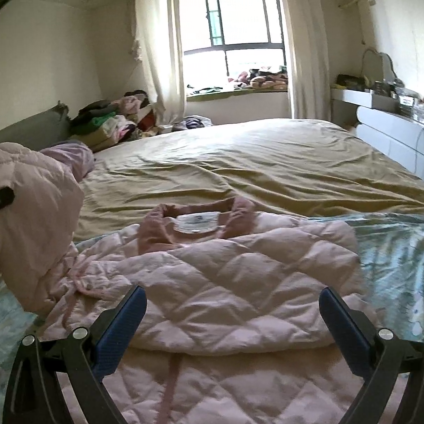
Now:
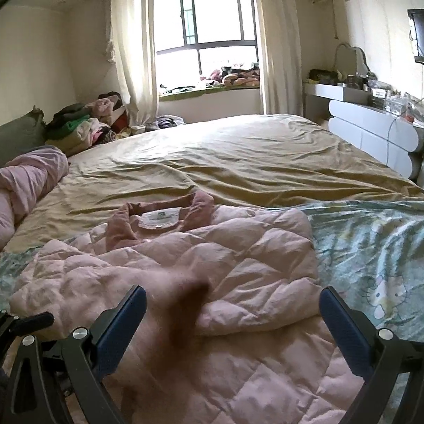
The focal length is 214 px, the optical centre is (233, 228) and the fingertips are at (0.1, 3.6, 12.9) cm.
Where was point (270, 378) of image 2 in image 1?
[317, 395]
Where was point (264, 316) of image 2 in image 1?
[315, 334]
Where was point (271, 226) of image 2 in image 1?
[318, 239]
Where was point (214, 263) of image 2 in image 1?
[262, 276]
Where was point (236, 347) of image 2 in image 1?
[284, 364]
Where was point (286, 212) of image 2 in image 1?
[332, 223]
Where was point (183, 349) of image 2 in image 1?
[228, 367]
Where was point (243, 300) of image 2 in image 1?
[292, 316]
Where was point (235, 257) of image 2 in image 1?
[283, 270]
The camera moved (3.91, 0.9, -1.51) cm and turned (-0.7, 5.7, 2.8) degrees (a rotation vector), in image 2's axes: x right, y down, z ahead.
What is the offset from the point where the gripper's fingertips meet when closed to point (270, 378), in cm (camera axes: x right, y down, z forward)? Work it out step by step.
Match in image 1: (317, 395)
Lens distortion: too large to triangulate
Depth by eye ≈ 17.8 cm
Right of the camera ≈ 3.8 cm
Down from the camera ≈ 15.3 cm
Offset = (right, down, depth) − fingertips = (3.8, 15.3, 17.8) − (0.1, 3.6, 12.9) = (3.7, 11.7, 4.9) cm
Between the fingers? no
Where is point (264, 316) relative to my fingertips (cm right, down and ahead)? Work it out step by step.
Match in image 1: (315, 334)
Lens distortion: too large to triangulate
Depth by eye ≈ 22.1 cm
Right of the camera ≈ 3.5 cm
Down from the camera ≈ 9.7 cm
Offset = (right, down, depth) − fingertips = (3.5, 9.7, 22.1) − (0.1, 3.6, 12.9) = (3.4, 6.1, 9.2) cm
Between the fingers? no
